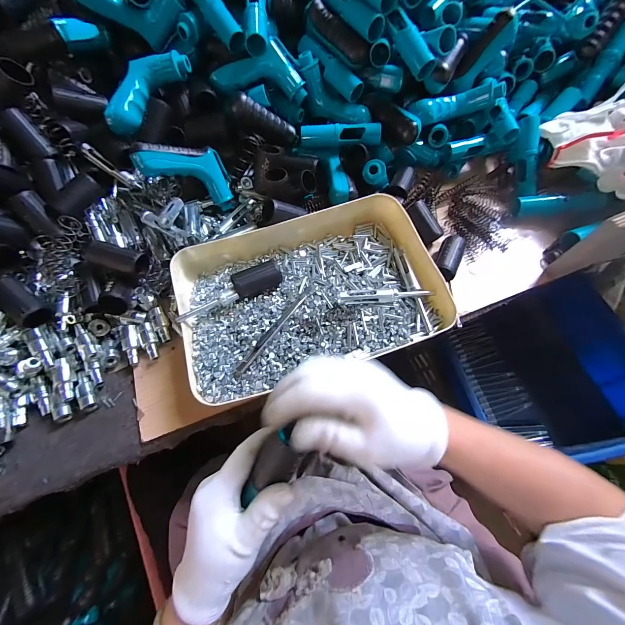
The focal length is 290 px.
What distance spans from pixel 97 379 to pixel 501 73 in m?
0.771

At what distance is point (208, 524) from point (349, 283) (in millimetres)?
296

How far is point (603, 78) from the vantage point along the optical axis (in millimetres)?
456

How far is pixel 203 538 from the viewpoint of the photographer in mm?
232

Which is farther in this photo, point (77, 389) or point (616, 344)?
point (616, 344)

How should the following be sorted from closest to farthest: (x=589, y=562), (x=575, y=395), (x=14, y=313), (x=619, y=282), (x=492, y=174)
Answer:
(x=589, y=562) < (x=14, y=313) < (x=492, y=174) < (x=619, y=282) < (x=575, y=395)

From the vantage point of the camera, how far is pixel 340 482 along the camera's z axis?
1.537 feet

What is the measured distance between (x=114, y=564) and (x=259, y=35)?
94.7 cm

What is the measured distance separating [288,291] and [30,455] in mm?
371

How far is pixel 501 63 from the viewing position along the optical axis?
477 millimetres

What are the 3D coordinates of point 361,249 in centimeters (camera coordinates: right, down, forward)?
(7.4, -9.4, 43.4)

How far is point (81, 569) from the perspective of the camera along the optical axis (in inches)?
22.11

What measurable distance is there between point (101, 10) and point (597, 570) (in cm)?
77.9

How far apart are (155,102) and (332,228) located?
307 millimetres

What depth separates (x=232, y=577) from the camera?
22.9 centimetres

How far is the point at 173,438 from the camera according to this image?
14.12 inches

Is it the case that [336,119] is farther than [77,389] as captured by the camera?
Yes

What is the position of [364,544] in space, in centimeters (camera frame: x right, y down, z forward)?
(4.8, 21.5, 27.1)

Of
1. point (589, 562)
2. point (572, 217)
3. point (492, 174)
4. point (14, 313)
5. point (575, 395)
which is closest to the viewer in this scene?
point (589, 562)

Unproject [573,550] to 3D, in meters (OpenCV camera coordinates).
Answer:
(0.205, 0.187, 0.229)

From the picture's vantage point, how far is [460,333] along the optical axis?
671 millimetres

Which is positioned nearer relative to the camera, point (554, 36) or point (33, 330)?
point (33, 330)

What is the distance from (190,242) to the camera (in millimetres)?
418
